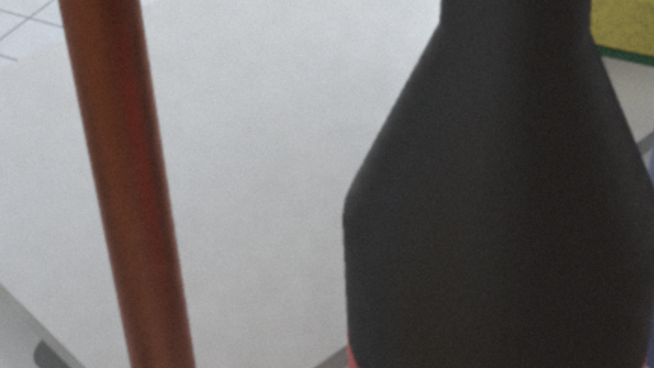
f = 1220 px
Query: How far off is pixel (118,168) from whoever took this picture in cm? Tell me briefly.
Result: Maybe 35.5 cm.
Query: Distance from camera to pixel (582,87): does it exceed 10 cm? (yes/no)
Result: Yes.
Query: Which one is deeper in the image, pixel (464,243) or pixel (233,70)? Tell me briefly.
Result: The farther one is pixel (233,70).
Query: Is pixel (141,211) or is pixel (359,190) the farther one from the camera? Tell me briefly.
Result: It's pixel (141,211).
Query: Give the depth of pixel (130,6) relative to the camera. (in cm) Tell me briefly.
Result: 32.7 cm or so.
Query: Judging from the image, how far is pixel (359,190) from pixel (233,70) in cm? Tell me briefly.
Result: Just about 37.9 cm.
